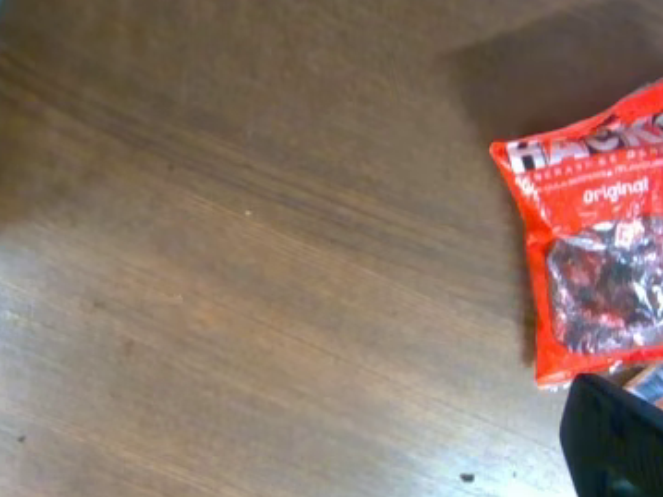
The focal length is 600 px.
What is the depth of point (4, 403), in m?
0.37
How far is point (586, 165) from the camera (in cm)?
30.1
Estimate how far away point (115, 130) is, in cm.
34.9
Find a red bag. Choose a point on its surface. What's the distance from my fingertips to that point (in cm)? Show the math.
Where the fingertips would meet: pixel (268, 411), depth: about 9.5 cm
Red bag: pixel (593, 172), depth: about 30.0 cm
Forward = object depth - fingertip depth = 30.0 - 9.5 = 20.5 cm
Right of the fingertips: about 16.2 cm
Down from the fingertips: about -4.7 cm
Total distance = sqrt(forward^2 + right^2 + down^2) = sqrt(20.5^2 + 16.2^2 + (-4.7)^2) = 26.5 cm
